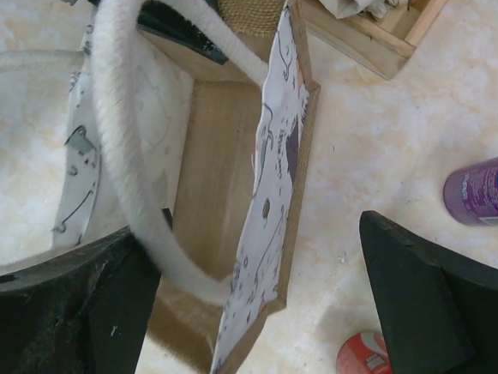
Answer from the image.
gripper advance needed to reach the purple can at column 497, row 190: 8.4 cm
